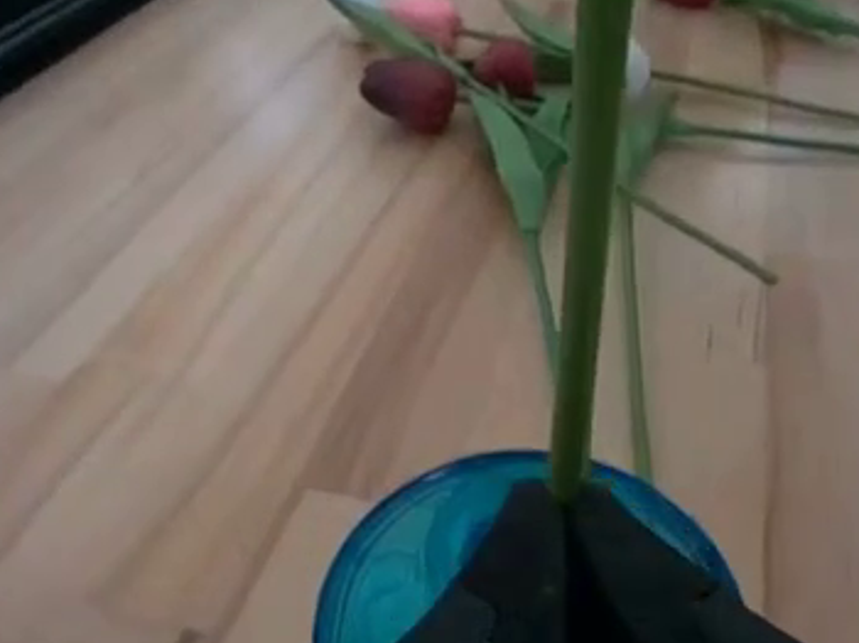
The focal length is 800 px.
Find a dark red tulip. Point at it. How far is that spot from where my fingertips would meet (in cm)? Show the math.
Where the fingertips would meet: at (571, 526), depth: about 11.0 cm
Dark red tulip: at (408, 87), depth: about 37.7 cm
Ahead = object depth - fingertip depth = 37.7 - 11.0 = 26.7 cm
Right of the fingertips: about -5.3 cm
Down from the fingertips: about -16.2 cm
Straight-line distance = sqrt(ahead^2 + right^2 + down^2) = sqrt(26.7^2 + (-5.3)^2 + (-16.2)^2) = 31.7 cm
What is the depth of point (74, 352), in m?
0.282
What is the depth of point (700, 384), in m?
0.280
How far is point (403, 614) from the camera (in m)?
0.124
